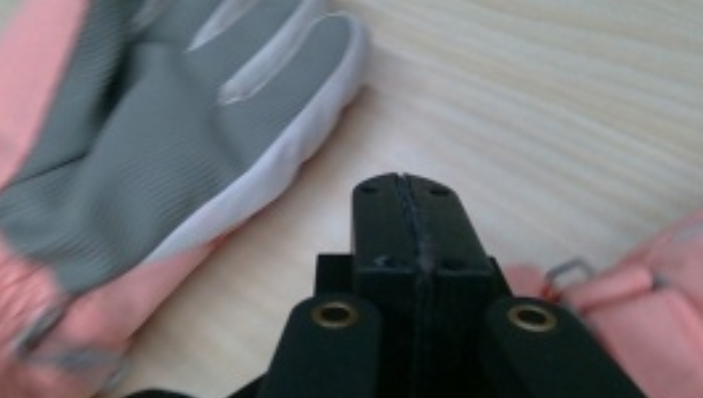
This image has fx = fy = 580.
Q1. The surface at (675, 149) is how far from the surface at (691, 27)?
A1. 52 millimeters

Q2. Could you work out the distance between the surface at (553, 229) and the surface at (17, 149)?
A2. 163 millimeters

Q3. Guess how far the surface at (303, 99) is from the lens.
A3. 181 millimeters

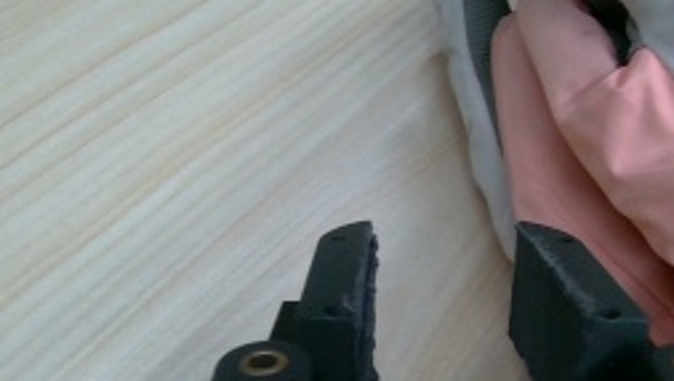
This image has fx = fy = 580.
Q4. The surface at (555, 238) is how far from the surface at (206, 91)?
A4. 143 millimeters

Q5. Could you work out the distance between the surface at (211, 193) and the surface at (646, 209)?
A5. 128 millimeters

Q6. Guess how far the surface at (646, 209) is from the lens.
A6. 145 millimeters

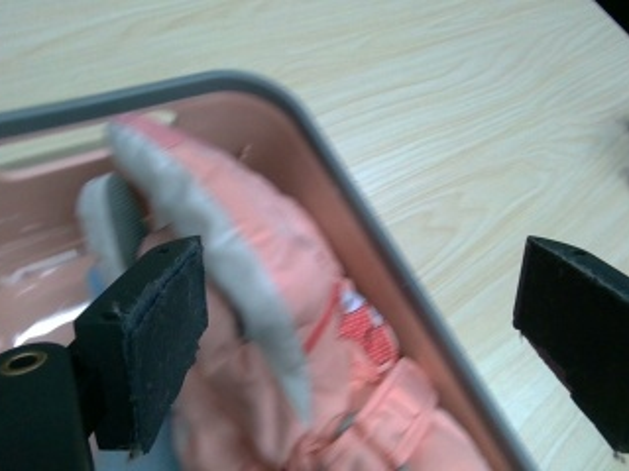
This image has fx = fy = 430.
Q7. The surface at (455, 332) is how far from the surface at (56, 279)?
A7. 246 millimeters

Q8. Could you work out the distance between the surface at (93, 99) and the surface at (164, 199)?
A8. 61 millimeters

Q9. Guess how far the surface at (56, 279) is from the lens.
A9. 231 millimeters

